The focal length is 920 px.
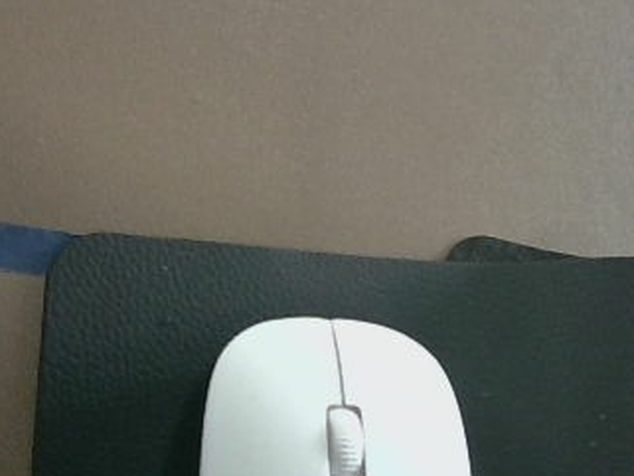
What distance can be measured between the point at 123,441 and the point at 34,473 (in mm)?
18

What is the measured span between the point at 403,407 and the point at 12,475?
8.0cm

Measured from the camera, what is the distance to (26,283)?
19.4 cm

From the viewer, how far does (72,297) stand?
7.60 inches

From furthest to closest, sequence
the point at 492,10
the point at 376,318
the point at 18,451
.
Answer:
the point at 492,10, the point at 376,318, the point at 18,451

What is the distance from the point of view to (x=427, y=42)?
0.236 metres

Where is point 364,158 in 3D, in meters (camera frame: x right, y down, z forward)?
(0.012, -0.019, 0.224)

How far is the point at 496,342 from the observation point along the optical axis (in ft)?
0.700

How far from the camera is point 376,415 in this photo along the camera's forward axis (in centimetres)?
18.2

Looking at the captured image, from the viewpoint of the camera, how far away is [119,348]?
0.635 ft

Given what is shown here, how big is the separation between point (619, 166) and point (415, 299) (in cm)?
7.5

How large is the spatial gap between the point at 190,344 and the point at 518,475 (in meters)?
0.080

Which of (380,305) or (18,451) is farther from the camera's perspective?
(380,305)

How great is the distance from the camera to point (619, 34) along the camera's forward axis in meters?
0.255

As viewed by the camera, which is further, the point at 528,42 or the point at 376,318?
the point at 528,42

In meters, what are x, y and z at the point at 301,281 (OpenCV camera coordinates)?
(-0.004, 0.010, 0.208)

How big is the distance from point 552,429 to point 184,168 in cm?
10.3

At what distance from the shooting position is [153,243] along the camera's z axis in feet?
0.660

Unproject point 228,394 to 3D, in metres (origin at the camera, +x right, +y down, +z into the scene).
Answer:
(-0.017, 0.031, 0.180)

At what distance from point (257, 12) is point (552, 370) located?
110mm

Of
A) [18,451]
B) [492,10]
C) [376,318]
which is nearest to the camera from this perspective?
[18,451]

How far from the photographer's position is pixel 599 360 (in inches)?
8.43

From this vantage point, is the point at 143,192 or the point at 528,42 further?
the point at 528,42
